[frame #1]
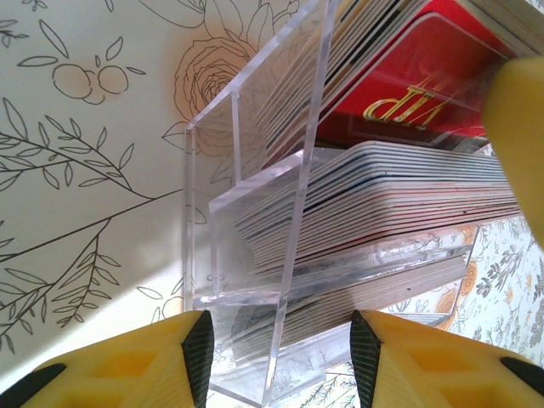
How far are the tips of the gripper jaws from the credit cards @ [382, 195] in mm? 49 millimetres
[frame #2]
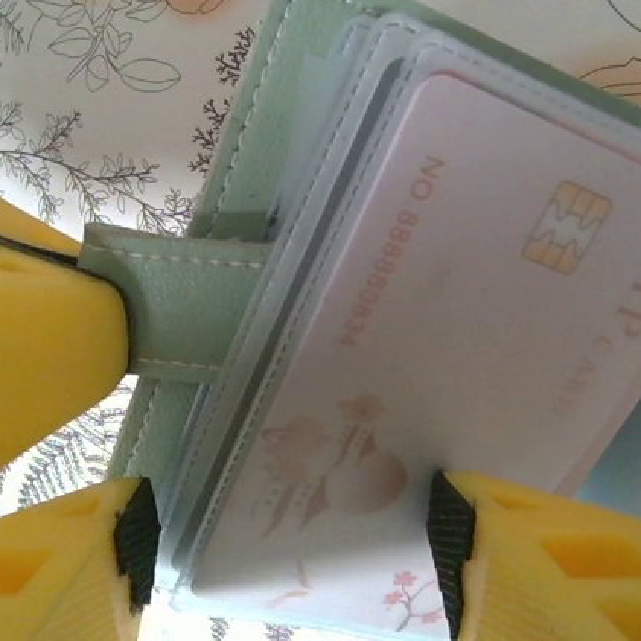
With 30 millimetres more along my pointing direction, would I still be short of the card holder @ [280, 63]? Nope
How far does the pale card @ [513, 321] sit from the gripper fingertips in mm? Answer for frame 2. 43 millimetres
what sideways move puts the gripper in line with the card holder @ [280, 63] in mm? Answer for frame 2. 2 millimetres left
